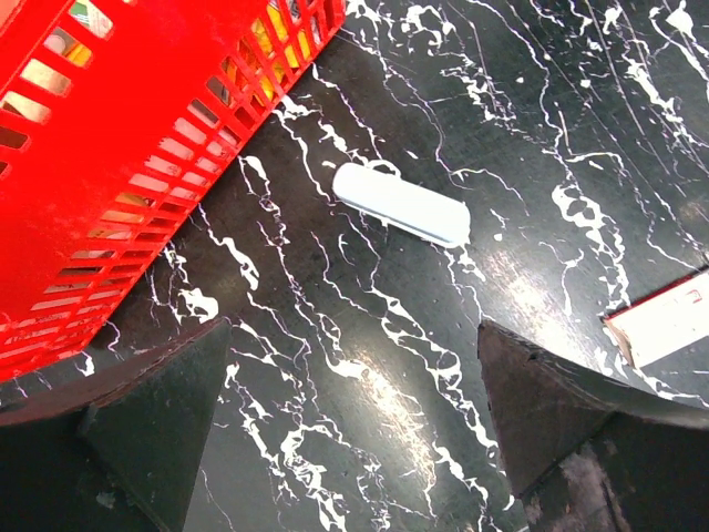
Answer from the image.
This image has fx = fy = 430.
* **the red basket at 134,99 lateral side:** left
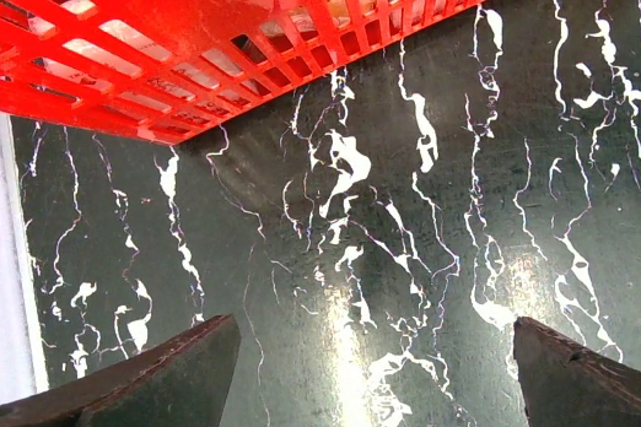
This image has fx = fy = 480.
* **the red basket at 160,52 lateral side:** left
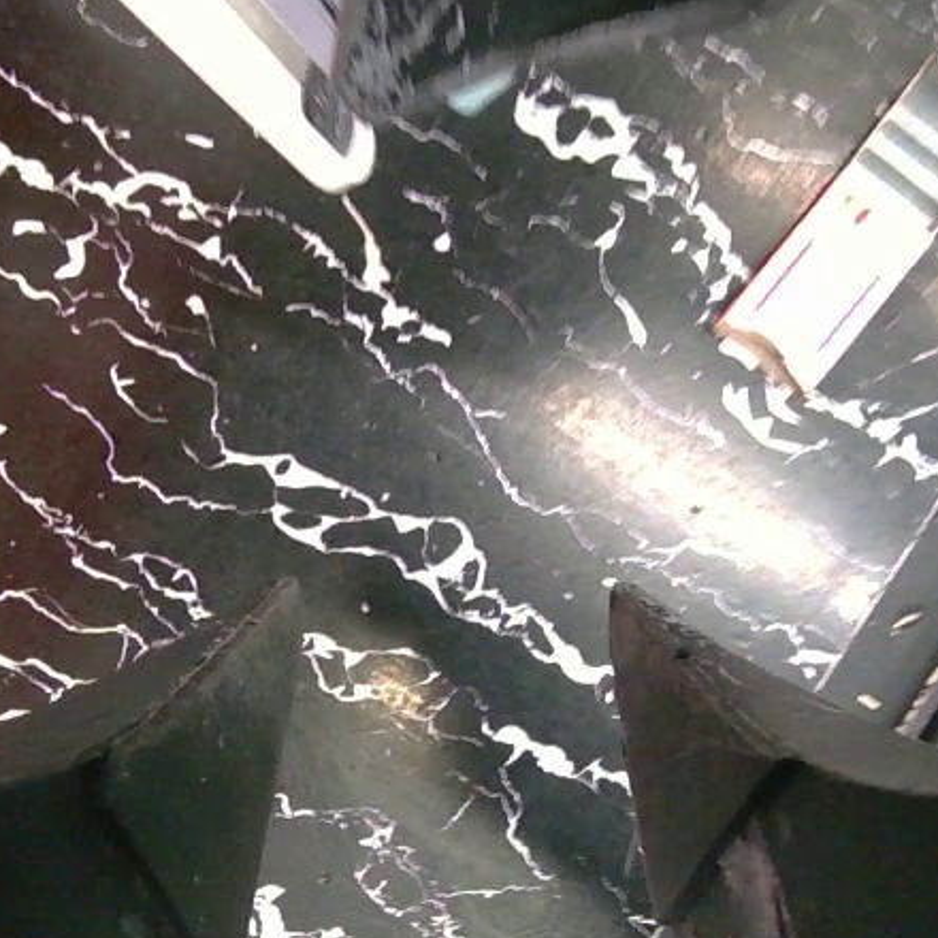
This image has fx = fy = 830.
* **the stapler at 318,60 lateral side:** left
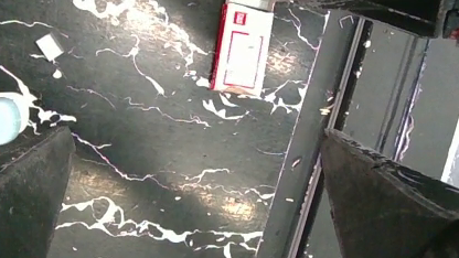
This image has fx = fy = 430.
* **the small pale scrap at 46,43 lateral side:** left
